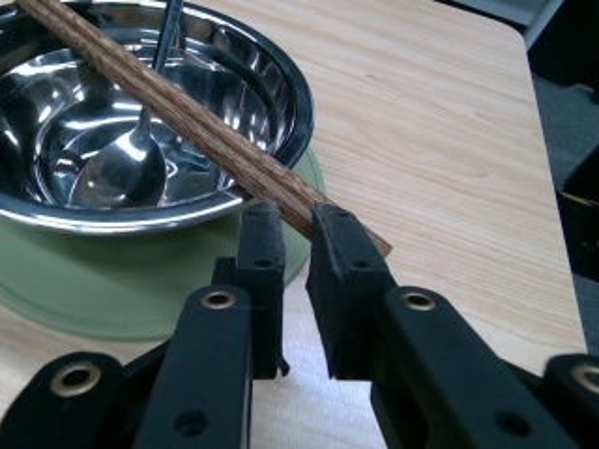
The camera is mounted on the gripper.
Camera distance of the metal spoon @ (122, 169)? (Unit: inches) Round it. roughly 6 inches
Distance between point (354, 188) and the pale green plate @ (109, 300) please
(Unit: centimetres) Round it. roughly 13 centimetres
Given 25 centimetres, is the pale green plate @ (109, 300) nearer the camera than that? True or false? true
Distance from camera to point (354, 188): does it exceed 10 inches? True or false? false
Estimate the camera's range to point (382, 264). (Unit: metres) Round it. roughly 0.08 metres
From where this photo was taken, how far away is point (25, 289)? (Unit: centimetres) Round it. roughly 13 centimetres
